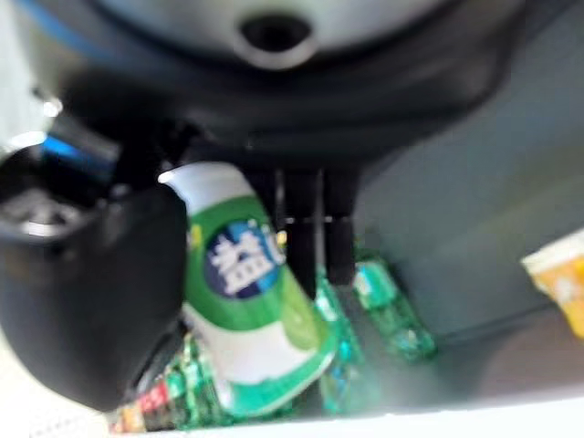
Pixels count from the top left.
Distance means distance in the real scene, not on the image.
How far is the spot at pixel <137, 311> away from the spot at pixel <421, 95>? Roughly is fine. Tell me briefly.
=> roughly 7 centimetres
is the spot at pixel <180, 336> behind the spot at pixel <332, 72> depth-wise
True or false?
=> True.
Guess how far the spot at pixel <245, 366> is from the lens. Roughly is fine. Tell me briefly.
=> That's 8 centimetres.
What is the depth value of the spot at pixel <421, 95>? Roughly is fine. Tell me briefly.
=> Somewhere near 5 centimetres.
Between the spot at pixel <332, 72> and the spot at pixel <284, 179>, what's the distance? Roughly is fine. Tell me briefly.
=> About 5 centimetres apart.
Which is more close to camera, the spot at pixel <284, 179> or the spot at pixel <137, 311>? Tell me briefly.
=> The closer one is the spot at pixel <137, 311>.
